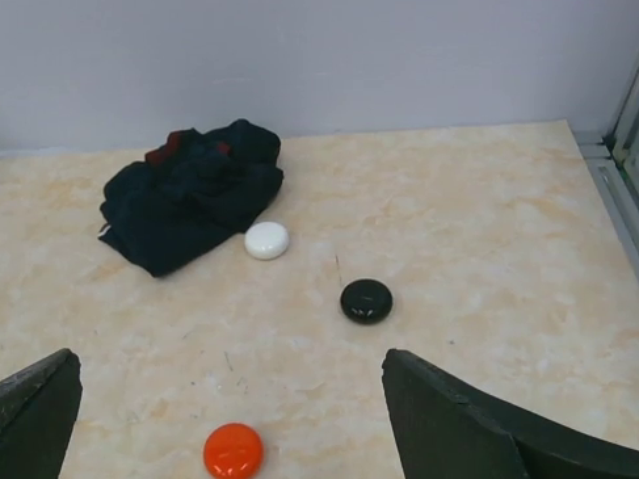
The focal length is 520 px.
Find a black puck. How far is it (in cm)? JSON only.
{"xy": [366, 298], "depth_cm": 48.5}
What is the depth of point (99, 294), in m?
0.578
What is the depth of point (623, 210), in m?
0.540
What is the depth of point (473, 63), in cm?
60.7
